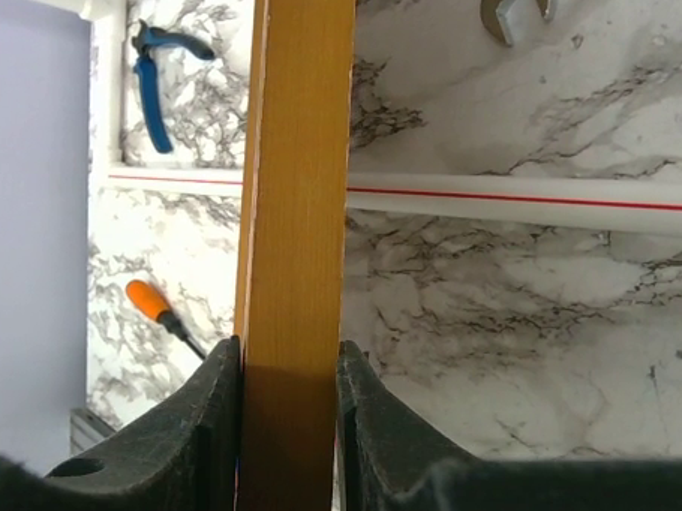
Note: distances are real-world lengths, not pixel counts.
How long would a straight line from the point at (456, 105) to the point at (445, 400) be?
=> Approx. 19.0 centimeters
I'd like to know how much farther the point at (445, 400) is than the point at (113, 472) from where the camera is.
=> Approx. 31.9 centimeters
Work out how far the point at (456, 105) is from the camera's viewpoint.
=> Approx. 37.4 centimeters
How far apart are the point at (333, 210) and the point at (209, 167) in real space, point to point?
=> Approx. 46.7 centimeters
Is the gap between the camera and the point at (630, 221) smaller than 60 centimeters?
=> Yep
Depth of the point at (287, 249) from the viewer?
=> Approx. 12.6 centimeters
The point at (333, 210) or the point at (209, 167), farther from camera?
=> The point at (209, 167)
